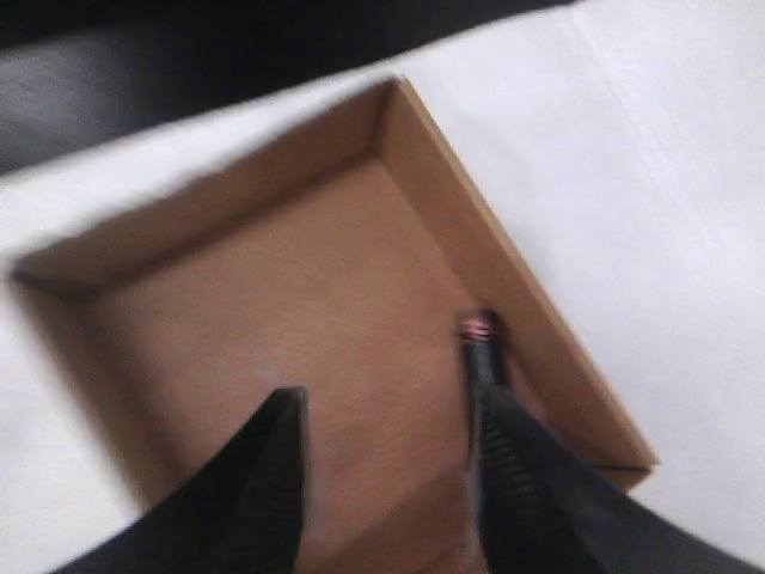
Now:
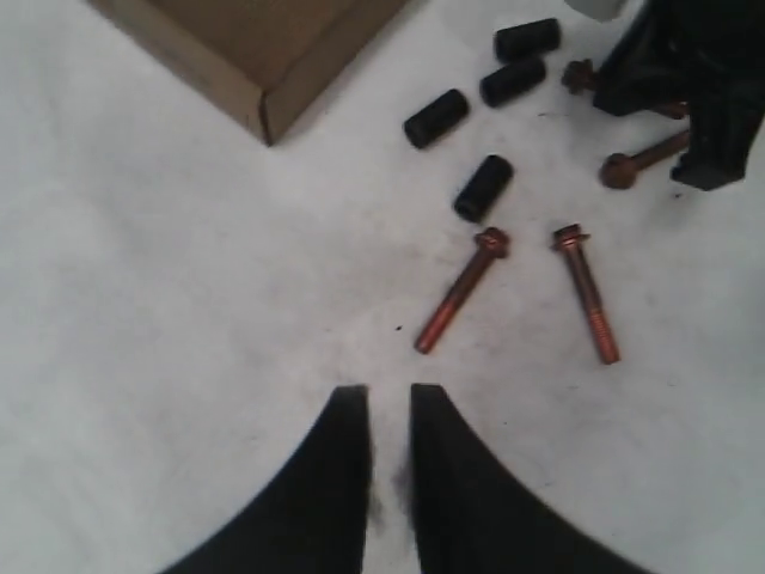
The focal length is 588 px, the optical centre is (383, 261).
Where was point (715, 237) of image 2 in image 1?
out of view
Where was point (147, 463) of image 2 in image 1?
out of view
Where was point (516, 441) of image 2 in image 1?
out of view
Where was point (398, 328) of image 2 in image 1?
out of view
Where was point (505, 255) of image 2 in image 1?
out of view
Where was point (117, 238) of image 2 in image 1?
out of view
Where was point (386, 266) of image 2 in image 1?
out of view
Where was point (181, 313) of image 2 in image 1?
out of view
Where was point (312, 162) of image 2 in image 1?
out of view
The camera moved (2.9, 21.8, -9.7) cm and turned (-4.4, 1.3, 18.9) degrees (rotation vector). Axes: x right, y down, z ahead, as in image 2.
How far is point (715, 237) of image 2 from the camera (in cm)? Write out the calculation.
Same point in image 1: out of view, so can't triangulate
Depth by eye ≈ 31.7 cm
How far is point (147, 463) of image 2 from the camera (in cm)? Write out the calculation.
Same point in image 1: out of view, so can't triangulate
Depth by eye ≈ 27.6 cm
